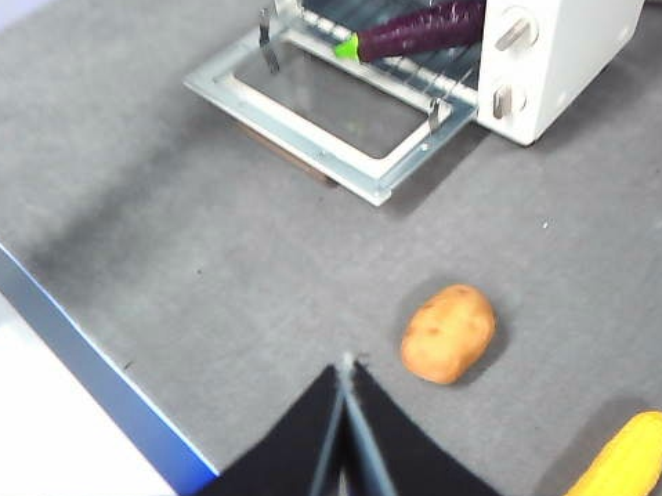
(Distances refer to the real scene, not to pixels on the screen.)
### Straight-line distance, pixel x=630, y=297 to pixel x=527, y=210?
About 13 centimeters.

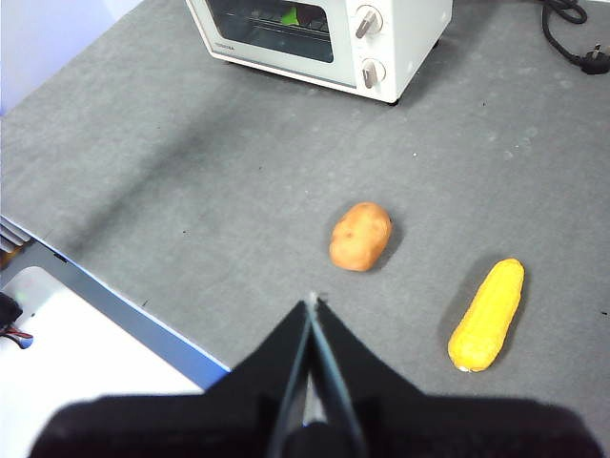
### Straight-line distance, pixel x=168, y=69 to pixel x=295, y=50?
About 30 centimeters.

